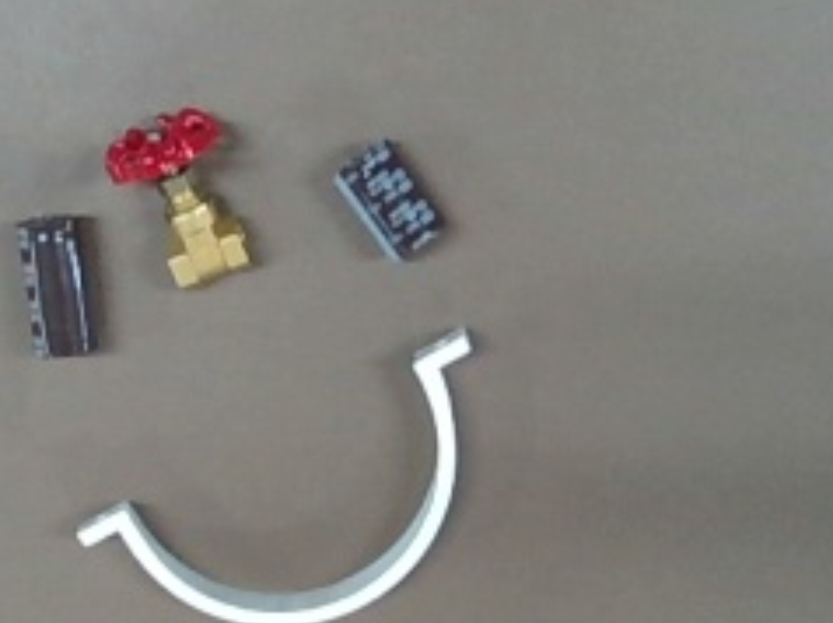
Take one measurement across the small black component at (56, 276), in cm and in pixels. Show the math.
Real size ≈ 6.1 cm
Edges: (50, 219), (65, 355)
Apparent size = √((65 − 50)² + (355 − 219)²) = 137 px
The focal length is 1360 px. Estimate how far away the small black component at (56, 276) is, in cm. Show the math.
Depth = focal length × real size ÷ apparent size = 1360 × 6.1 ÷ 137 = 60.6 cm
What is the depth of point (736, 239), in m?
0.607
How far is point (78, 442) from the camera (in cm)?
64.0
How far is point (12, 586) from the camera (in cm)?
65.5
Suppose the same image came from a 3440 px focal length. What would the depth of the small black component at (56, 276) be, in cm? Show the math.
Depth = focal length × real size ÷ apparent size = 3440 × 6.1 ÷ 137 = 153.2 cm
